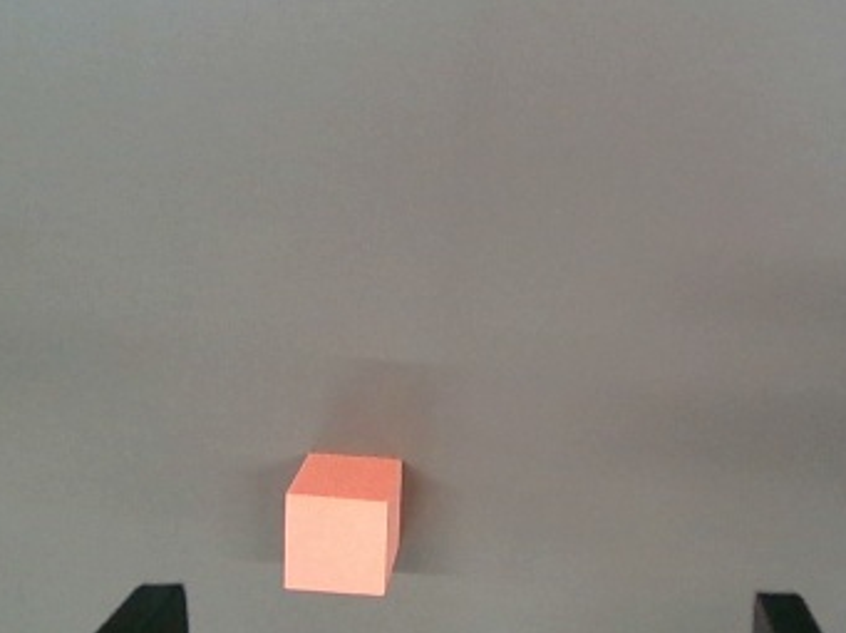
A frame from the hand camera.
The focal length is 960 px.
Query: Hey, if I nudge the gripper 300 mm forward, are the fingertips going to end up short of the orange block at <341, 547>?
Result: yes
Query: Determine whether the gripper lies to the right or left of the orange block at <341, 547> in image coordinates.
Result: right
